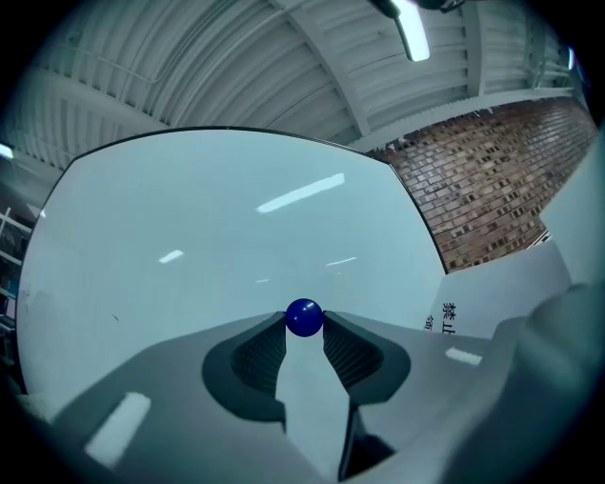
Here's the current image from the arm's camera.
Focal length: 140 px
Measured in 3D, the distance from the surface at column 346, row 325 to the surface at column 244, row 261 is 14.8 centimeters.
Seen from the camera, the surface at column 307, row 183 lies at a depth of 27.8 centimeters.
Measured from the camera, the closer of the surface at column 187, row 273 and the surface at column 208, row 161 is the surface at column 187, row 273.
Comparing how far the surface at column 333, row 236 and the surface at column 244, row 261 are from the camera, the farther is the surface at column 333, row 236.
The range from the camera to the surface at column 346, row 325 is 7.5 centimeters.
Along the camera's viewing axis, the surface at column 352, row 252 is 23.5 centimeters out.
